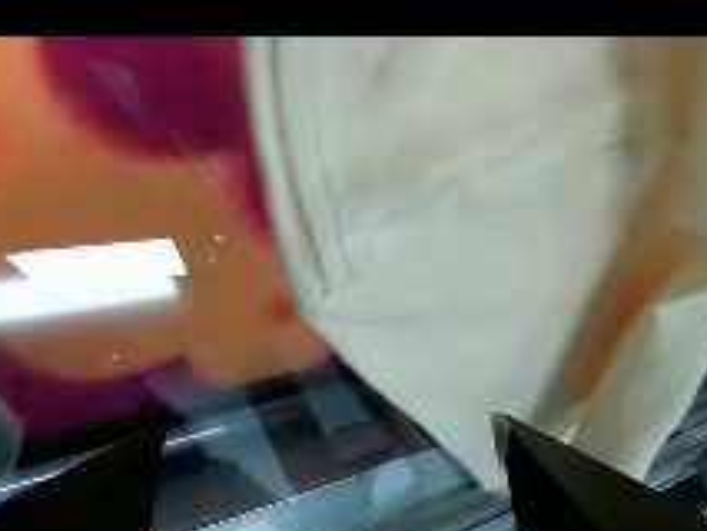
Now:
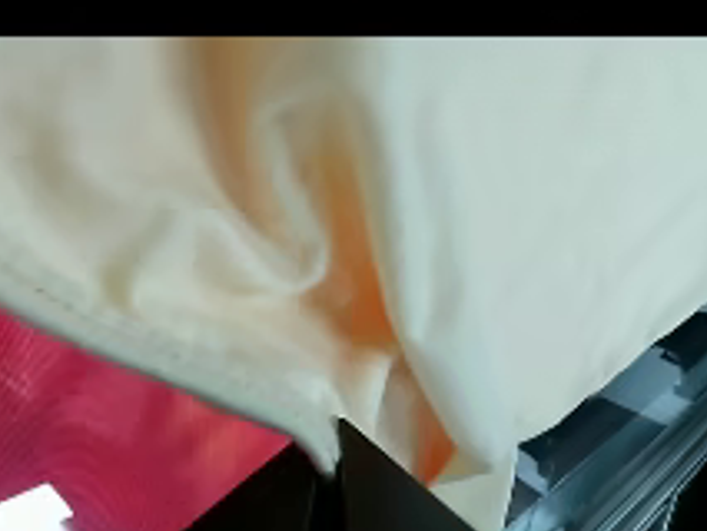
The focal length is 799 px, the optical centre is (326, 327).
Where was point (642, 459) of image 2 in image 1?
out of view
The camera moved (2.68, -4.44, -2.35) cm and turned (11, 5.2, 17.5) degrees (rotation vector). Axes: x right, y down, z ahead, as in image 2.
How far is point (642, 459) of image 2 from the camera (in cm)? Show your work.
In image 1: out of view, so can't triangulate
Estimated depth: about 59.7 cm
